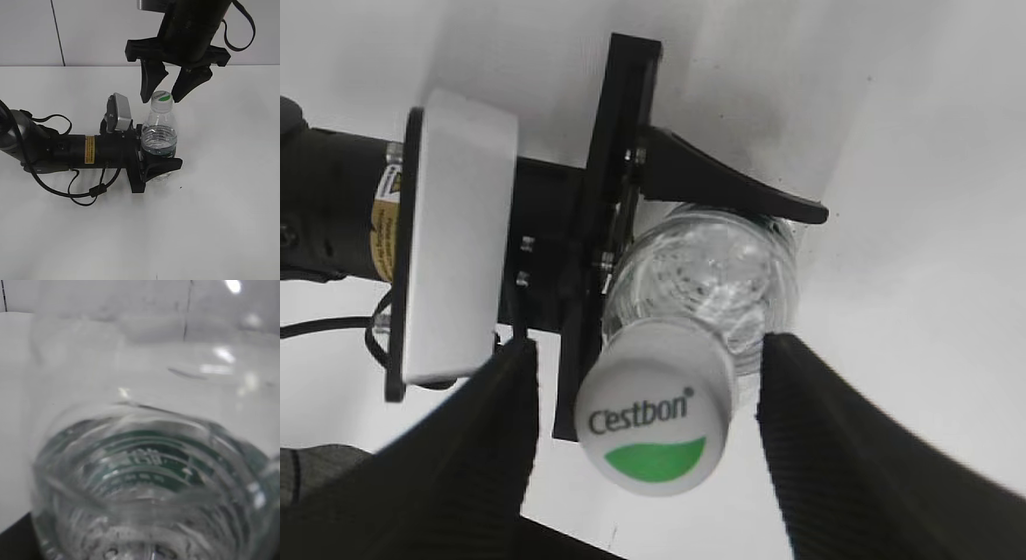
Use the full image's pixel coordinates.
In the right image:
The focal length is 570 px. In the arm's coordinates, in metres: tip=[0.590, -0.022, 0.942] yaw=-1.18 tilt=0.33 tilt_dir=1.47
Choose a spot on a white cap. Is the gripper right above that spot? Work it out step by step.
White cap: pixel (655, 408)
Going straight down, the gripper lands at: (650, 378)
Offset right in the image: about 0.004 m
Offset up in the image: about -0.001 m
Image right, in the arm's axes = (cos(yaw), sin(yaw)) = (cos(-1.18), sin(-1.18)) = (0.381, -0.925)
Image up, in the arm's axes = (-sin(yaw), cos(yaw)) = (0.925, 0.381)
Move = offset right * image right + offset up * image up = 0.004 * (0.381, -0.925) + (-0.001) * (0.925, 0.381) = (0.001, -0.004) m
Goal = tip + move = (0.590, -0.022) + (0.001, -0.004) = (0.591, -0.026) m
Length of the move = sqrt(0.001^2 + (-0.004)^2) = 0.004 m
Lined up (within 0.02 m)? 0.004 < 0.02, so yes
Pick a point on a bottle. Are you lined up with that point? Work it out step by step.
Bottle: pixel (705, 275)
Going straight down, the gripper lands at: (650, 378)
Offset right in the image: about 0.003 m
Offset up in the image: about 0.007 m
Image right, in the arm's axes = (cos(yaw), sin(yaw)) = (cos(-1.18), sin(-1.18)) = (0.381, -0.925)
Image up, in the arm's axes = (-sin(yaw), cos(yaw)) = (0.925, 0.381)
Move = offset right * image right + offset up * image up = 0.003 * (0.381, -0.925) + 0.007 * (0.925, 0.381) = (0.008, 0.000) m
Goal = tip + move = (0.590, -0.022) + (0.008, 0.000) = (0.598, -0.022) m
Length of the move = sqrt(0.008^2 + 0.000^2) = 0.008 m
Lined up (within 0.02 m)? 0.008 < 0.02, so yes
